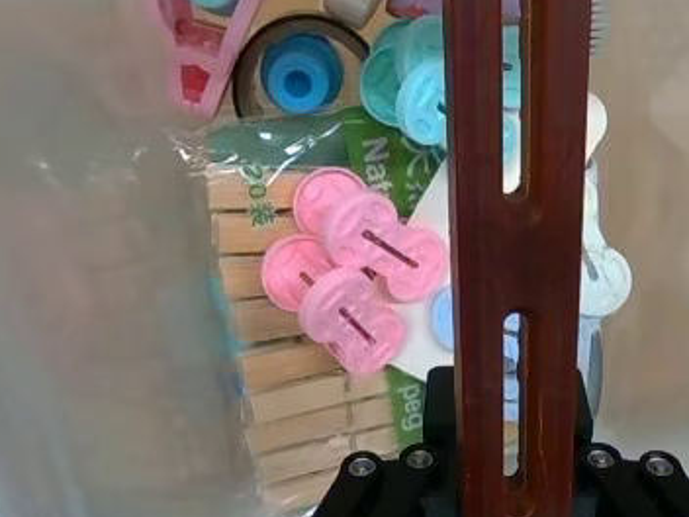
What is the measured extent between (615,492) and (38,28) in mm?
307

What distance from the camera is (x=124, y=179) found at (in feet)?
1.221

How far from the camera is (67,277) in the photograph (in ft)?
1.297

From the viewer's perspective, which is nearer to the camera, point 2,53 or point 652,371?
point 2,53

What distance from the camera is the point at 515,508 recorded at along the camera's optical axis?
5.33 inches

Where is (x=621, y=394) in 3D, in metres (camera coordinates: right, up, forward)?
(0.180, -0.089, 0.479)

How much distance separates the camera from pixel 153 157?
14.38 inches

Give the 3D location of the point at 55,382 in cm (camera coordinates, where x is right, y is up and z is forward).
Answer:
(-14.7, -6.5, 41.4)

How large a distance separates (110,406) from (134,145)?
0.145m

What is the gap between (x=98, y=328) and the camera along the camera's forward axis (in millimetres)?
406

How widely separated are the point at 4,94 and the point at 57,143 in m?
0.028

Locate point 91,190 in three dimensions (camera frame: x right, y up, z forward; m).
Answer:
(-0.116, 0.030, 0.376)

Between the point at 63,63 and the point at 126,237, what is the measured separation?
0.082m

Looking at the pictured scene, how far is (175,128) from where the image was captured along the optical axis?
0.357 meters

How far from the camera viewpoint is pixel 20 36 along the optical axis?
0.349m

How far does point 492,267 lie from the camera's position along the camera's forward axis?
118mm

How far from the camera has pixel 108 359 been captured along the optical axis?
413 mm

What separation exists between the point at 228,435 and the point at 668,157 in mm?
294

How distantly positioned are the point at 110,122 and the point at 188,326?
108mm
